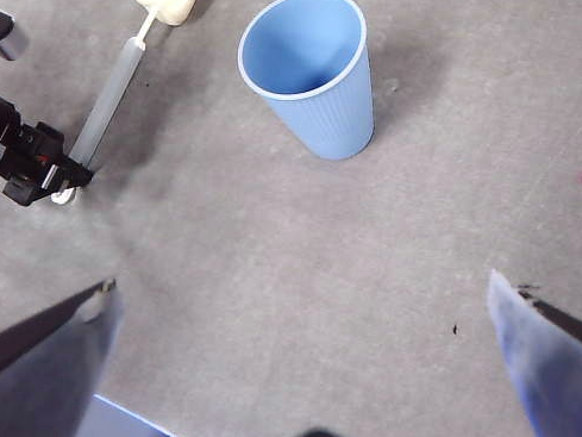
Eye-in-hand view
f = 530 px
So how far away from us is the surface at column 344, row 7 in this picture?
approximately 0.324 meters

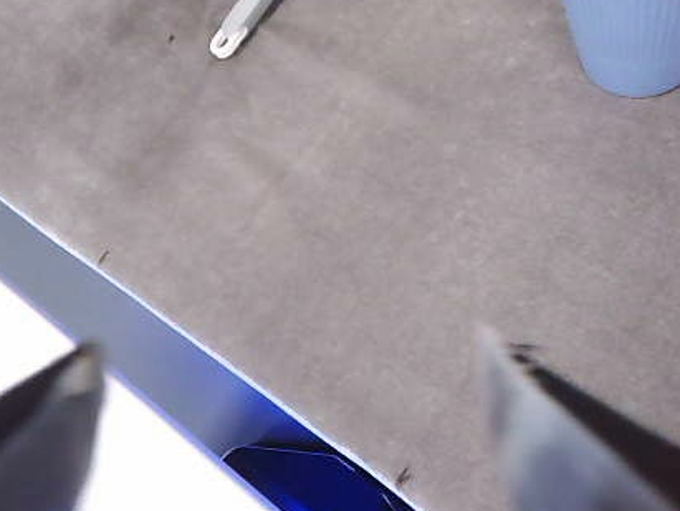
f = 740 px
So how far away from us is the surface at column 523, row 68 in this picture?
approximately 0.398 meters

